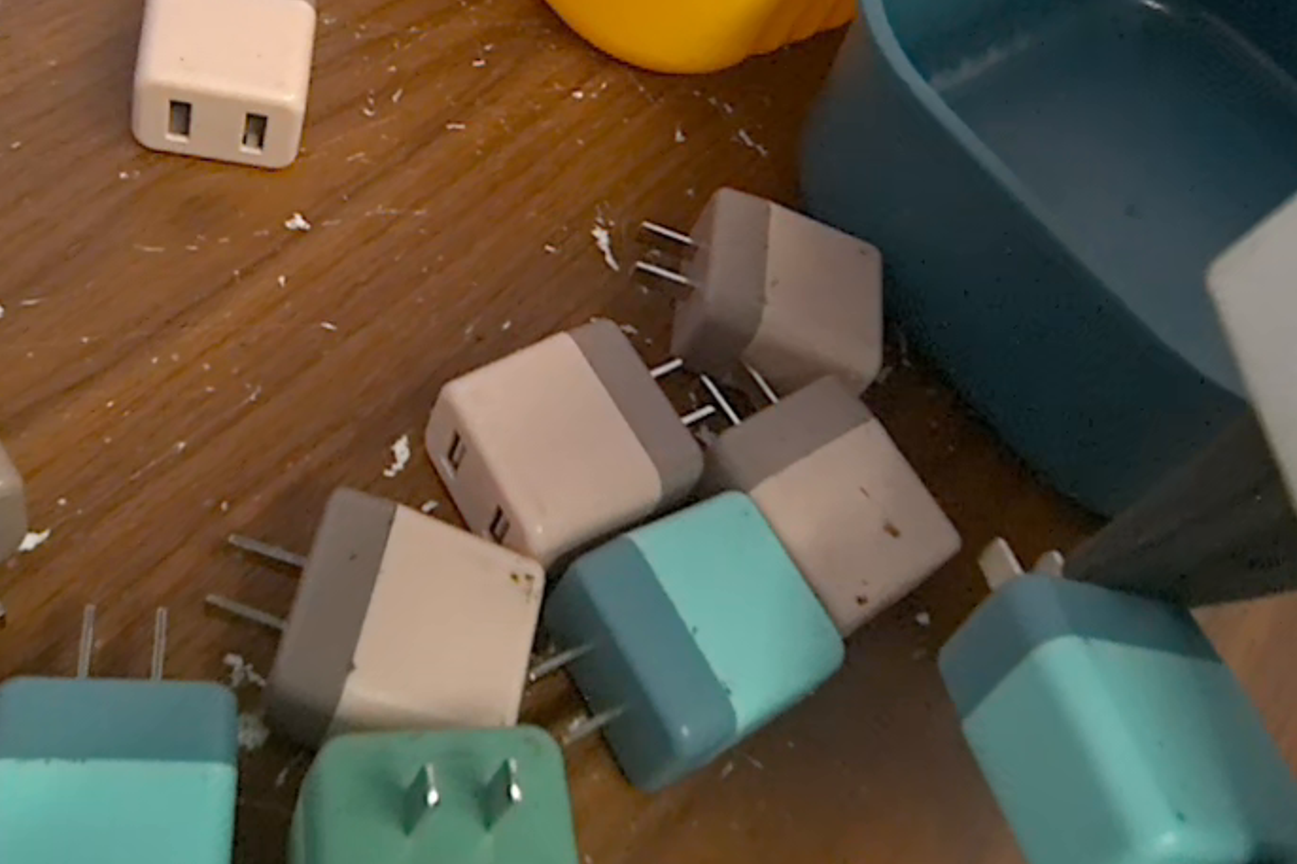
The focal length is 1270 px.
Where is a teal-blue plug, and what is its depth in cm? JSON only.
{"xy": [1135, 766], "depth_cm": 18.5}
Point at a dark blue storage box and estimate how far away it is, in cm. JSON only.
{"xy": [1146, 25], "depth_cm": 45.4}
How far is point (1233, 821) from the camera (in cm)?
18.4
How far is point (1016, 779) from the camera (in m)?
0.201
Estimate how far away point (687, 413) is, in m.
0.307
